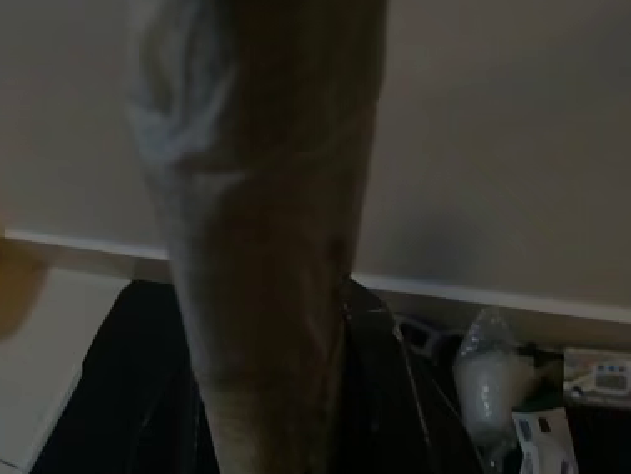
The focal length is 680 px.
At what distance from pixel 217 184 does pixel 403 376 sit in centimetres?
3.2

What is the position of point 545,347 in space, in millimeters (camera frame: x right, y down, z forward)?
(241, 117, 739)

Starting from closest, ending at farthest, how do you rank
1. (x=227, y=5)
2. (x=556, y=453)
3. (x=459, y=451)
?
(x=227, y=5), (x=459, y=451), (x=556, y=453)

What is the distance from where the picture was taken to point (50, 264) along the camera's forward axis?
1.091m

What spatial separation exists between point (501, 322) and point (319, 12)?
27.83 inches

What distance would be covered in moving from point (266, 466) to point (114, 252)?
0.948 meters

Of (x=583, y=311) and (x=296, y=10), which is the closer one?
(x=296, y=10)

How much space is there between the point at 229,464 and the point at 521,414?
0.661 meters

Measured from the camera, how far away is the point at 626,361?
0.690 metres

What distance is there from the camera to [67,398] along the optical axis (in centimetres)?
94.1

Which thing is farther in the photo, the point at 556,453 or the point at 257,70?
the point at 556,453

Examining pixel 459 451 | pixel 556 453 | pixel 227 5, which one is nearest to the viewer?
pixel 227 5

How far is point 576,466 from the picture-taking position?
65.5cm

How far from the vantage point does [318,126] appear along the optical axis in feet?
0.185

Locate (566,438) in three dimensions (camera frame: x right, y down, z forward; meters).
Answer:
(0.236, 0.190, 0.663)

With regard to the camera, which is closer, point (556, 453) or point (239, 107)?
point (239, 107)

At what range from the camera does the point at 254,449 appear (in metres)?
0.061

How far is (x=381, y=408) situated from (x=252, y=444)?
1.6 cm

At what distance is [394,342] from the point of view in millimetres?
80

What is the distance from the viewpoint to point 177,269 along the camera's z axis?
61 millimetres

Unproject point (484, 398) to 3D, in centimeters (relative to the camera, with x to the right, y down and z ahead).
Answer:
(16.7, 16.0, 69.2)

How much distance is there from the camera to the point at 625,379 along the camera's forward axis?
0.684 m
